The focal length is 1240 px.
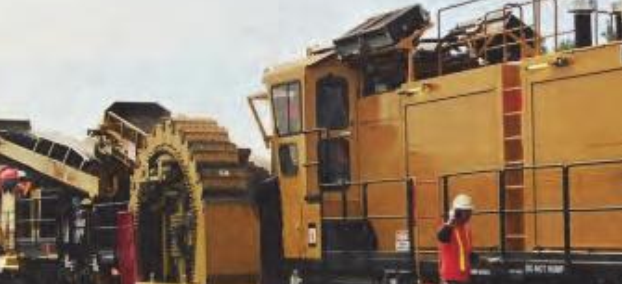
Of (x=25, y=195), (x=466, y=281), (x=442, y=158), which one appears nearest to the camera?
(x=466, y=281)

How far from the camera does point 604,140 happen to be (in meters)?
12.8

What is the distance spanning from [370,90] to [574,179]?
418cm

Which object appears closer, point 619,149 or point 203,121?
point 619,149

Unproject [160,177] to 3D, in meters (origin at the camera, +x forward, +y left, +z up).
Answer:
(16.80, 2.01, -0.47)

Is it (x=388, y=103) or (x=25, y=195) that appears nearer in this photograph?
(x=388, y=103)

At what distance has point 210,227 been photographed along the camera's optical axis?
15.5m

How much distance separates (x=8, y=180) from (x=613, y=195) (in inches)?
532

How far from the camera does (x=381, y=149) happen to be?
16.2 m

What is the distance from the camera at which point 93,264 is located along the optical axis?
19.8 metres

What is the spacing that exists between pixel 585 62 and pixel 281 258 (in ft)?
19.7

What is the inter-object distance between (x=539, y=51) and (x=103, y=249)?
835cm

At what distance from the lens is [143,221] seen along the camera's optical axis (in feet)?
56.9

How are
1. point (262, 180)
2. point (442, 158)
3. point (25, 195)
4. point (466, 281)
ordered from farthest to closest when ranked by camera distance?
point (25, 195) > point (262, 180) > point (442, 158) > point (466, 281)

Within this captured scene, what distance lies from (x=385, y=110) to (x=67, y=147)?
7125 mm

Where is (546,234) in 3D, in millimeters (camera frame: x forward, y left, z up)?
(13614, -2607, -1027)

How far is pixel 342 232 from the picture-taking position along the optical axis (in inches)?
645

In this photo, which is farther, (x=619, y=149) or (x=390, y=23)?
(x=390, y=23)

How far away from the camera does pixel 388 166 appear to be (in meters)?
16.0

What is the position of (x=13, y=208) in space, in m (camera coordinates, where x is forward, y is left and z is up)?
(22.92, 5.37, -1.21)

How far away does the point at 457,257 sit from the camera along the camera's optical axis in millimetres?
12324

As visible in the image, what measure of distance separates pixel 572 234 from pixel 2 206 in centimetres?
1341

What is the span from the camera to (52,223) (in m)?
21.7
